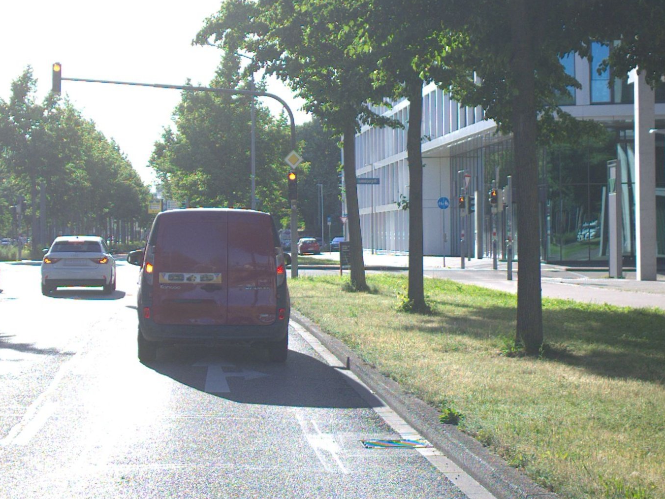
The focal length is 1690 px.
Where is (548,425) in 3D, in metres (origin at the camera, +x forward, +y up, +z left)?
(11.57, -1.19, -1.48)

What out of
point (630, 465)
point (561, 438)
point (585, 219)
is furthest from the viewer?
point (585, 219)

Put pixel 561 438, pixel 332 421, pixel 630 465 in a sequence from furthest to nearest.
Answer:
1. pixel 332 421
2. pixel 561 438
3. pixel 630 465

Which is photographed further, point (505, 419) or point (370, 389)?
point (370, 389)

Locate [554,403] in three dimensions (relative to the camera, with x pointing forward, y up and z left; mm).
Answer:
(13047, -1175, -1709)

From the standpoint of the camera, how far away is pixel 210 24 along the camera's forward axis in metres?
37.1

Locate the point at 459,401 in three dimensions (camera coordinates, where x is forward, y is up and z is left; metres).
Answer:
(13.19, -1.17, -1.00)

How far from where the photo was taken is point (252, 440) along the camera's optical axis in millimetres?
11907

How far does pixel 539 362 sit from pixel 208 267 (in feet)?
13.2

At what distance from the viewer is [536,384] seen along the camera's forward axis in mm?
14414

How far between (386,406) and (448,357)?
3.07 metres

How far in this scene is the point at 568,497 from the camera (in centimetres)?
873

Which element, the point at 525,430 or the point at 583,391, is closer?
the point at 525,430

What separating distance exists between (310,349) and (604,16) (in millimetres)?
5330

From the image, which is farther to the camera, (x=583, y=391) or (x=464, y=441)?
(x=583, y=391)

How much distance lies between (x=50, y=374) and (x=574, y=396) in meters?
5.80

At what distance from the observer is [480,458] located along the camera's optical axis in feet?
35.6

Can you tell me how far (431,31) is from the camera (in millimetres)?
19359

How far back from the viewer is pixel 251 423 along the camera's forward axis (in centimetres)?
1290

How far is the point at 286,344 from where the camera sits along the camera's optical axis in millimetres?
19386

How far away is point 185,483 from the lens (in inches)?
384

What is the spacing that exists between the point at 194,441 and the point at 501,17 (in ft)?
27.6

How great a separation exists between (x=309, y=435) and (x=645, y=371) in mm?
5011
